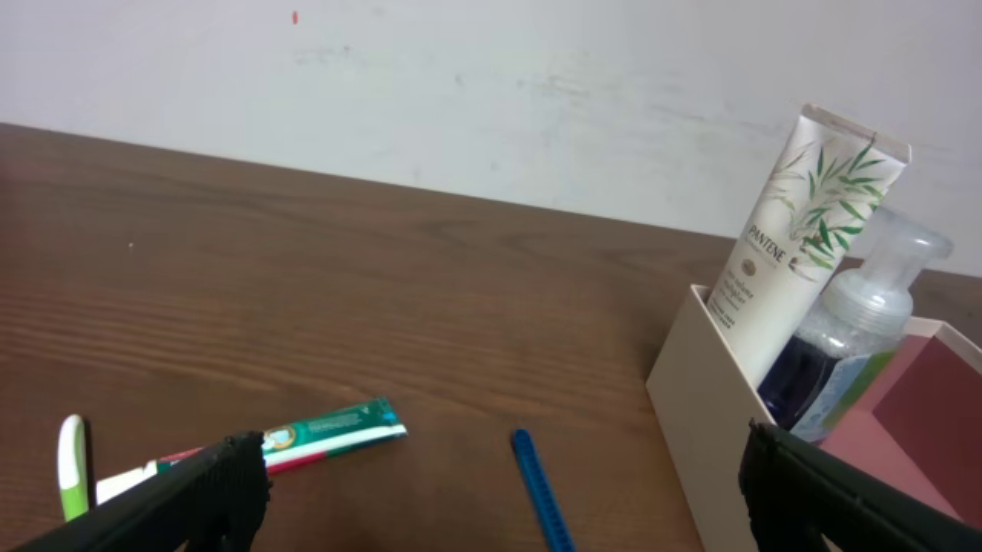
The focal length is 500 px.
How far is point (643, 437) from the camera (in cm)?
32.8
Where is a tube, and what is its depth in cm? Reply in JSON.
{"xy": [840, 163], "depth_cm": 23.5}
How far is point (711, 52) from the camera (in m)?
0.524
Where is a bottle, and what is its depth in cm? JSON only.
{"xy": [837, 353], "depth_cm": 28.0}
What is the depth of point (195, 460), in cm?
7.9
